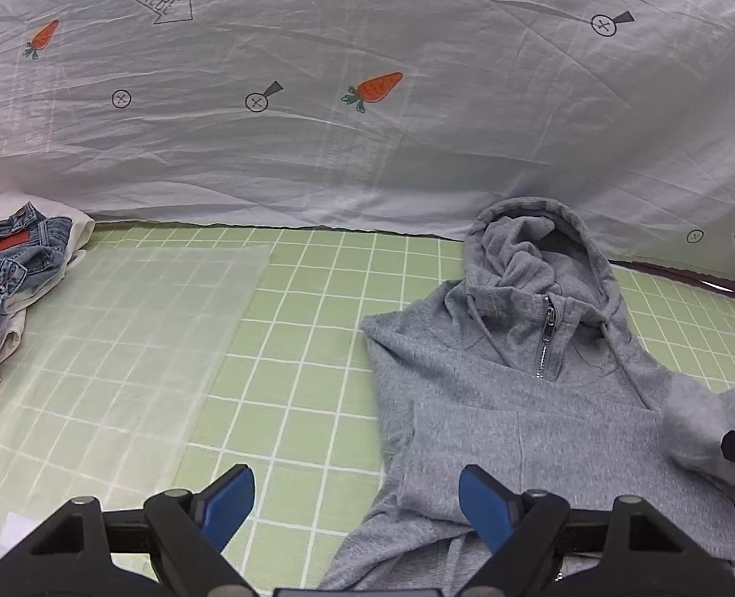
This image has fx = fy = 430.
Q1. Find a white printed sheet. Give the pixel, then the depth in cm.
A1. [357, 98], 47 cm

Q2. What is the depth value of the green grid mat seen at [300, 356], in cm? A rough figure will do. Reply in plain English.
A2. Looking through the camera, the green grid mat seen at [300, 356] is about 36 cm away.

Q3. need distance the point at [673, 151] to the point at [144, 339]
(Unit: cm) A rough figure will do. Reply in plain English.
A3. The actual distance between the point at [673, 151] and the point at [144, 339] is close to 63 cm.

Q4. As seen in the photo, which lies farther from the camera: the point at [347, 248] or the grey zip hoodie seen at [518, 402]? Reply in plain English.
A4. Of the point at [347, 248] and the grey zip hoodie seen at [518, 402], the more remote from the camera is the point at [347, 248].

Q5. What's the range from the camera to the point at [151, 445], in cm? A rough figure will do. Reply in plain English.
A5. The photo places the point at [151, 445] at a depth of 28 cm.

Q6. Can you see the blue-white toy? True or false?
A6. False.

